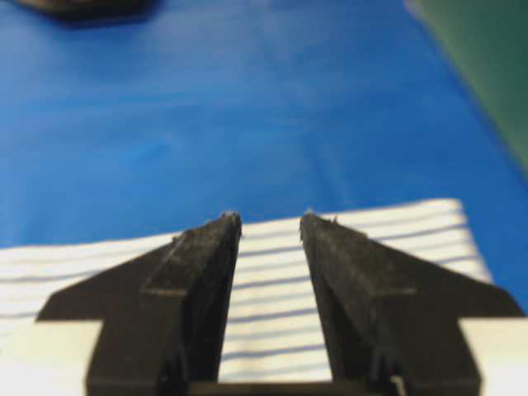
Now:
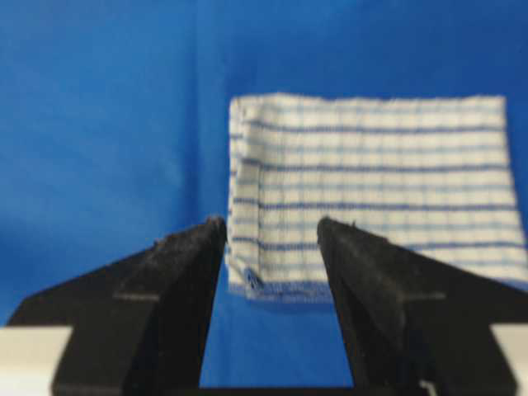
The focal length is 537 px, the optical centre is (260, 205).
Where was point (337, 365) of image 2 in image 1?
out of view
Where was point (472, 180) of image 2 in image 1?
[254, 291]
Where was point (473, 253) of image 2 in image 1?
[260, 358]
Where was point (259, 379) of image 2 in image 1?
out of view
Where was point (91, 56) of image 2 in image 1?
out of view
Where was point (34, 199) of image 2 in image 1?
out of view
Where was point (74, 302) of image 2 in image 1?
on the gripper
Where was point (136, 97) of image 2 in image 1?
out of view
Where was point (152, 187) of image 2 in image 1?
out of view
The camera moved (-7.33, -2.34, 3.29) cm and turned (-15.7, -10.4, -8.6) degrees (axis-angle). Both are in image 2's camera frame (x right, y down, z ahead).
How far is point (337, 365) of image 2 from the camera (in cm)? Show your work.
In image 1: out of view, so can't triangulate
Depth ≈ 30.9 cm
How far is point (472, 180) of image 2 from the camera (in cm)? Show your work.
In image 1: (254, 291)
Lens distortion: small
Corrected for the turn = (254, 291) rotated by (15.7, 10.4, 8.6) degrees = (351, 149)
Disparity in x = 351 - 472 = -121 px
Pixels from centre = 351 - 260 = 91 px
Depth = (focal length * move right - pixels from centre * move ahead) / disparity = (537 * (-7.33) - 91 * 3.29) / (-121) = (-3936.21 - 299.39) / (-121) = -4235.6 / (-121) = 35.0 cm
